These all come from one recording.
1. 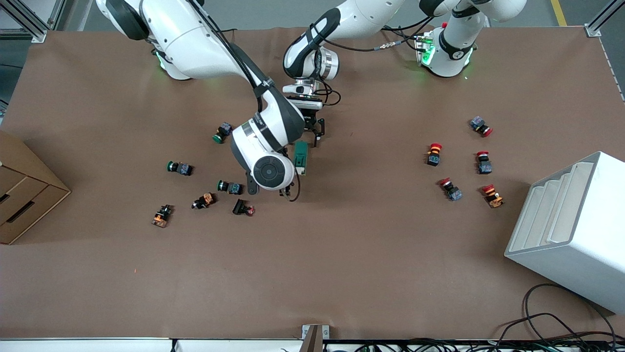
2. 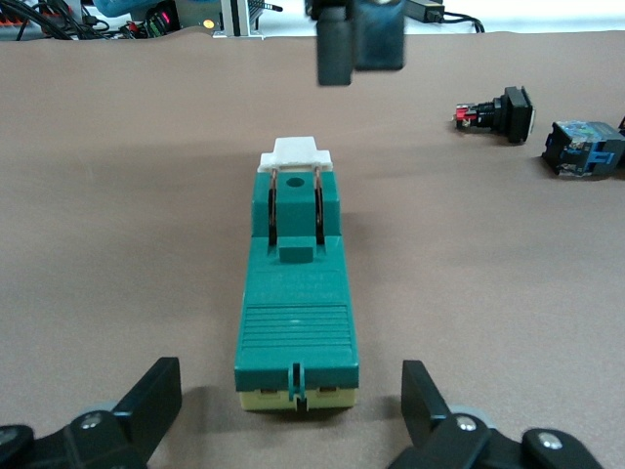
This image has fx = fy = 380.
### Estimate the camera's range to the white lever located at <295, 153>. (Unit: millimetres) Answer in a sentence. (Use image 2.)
Measured from the camera, the white lever located at <295, 153> is 205 millimeters away.

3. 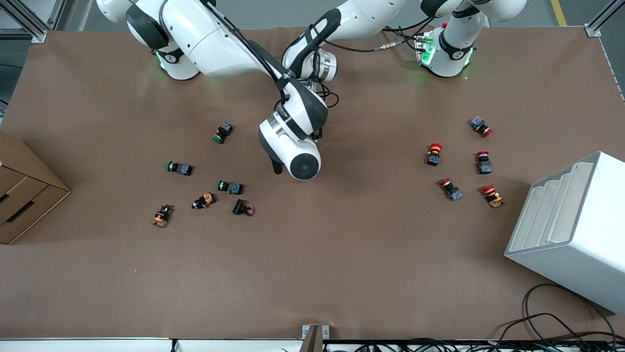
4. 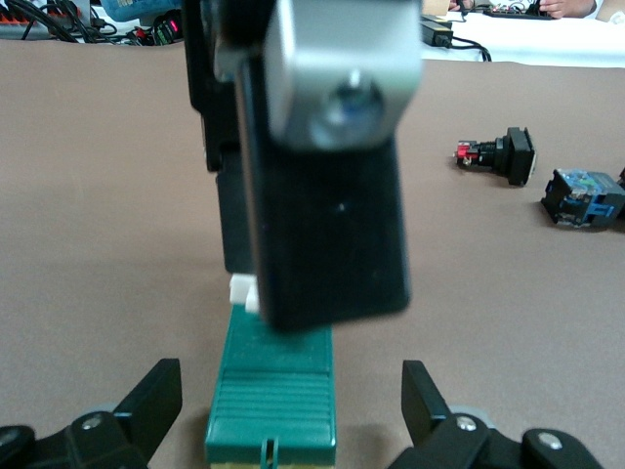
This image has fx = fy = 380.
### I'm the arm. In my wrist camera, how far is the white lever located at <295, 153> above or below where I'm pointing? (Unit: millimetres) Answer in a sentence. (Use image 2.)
Looking through the wrist camera, the vertical separation between the gripper's forward line and the white lever located at <295, 153> is 105 millimeters up.

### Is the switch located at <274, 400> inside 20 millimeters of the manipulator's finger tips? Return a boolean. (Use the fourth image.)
false

